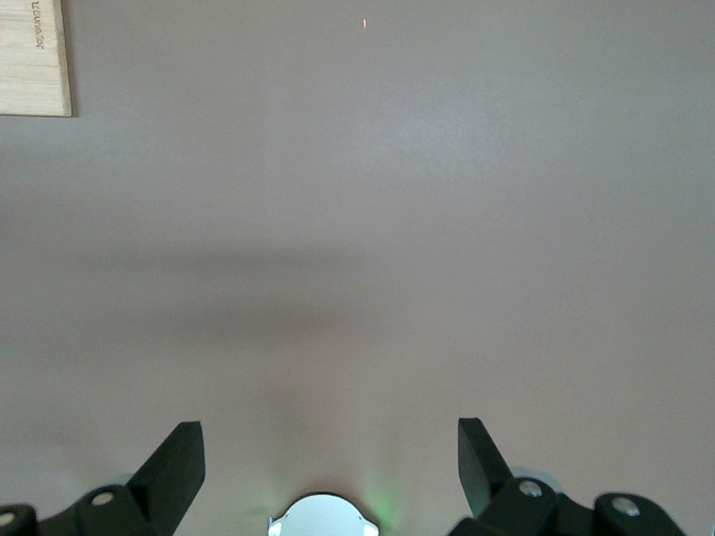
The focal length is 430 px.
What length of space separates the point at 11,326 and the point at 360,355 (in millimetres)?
563

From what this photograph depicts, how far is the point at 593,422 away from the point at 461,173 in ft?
1.52

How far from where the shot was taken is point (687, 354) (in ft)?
2.22

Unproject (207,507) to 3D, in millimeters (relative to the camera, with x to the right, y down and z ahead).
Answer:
(-269, 419, 754)

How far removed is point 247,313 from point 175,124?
0.30 m

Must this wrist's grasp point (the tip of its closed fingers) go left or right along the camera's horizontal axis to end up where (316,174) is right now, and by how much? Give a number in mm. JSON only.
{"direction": "left", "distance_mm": 53}

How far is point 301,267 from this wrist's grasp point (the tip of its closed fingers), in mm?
508

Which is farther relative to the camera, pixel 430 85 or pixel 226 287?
pixel 226 287

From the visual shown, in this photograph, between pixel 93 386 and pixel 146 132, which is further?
pixel 93 386

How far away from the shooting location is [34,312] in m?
0.68

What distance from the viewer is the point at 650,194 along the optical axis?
2.057ft

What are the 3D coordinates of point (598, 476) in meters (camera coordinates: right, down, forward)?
(0.403, 0.350, 0.725)

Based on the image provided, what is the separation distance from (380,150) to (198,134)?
264mm

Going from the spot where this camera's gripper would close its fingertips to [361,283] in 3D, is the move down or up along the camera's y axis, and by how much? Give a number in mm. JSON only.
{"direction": "up", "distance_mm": 39}

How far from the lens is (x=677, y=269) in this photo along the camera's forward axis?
0.65m

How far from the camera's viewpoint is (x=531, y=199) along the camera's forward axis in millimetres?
632

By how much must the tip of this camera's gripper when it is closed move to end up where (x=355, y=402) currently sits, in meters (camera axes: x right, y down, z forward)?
(0.003, 0.157, 0.542)

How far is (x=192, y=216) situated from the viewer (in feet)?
2.12

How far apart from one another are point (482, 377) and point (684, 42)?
0.55 meters

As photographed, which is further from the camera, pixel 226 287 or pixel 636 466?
pixel 636 466

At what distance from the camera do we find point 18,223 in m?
0.66

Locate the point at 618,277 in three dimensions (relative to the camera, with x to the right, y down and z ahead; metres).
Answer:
(0.393, 0.012, 0.654)

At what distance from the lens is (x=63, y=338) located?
2.272 ft

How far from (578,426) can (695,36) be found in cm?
59.5

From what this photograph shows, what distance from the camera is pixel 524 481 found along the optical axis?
108 millimetres
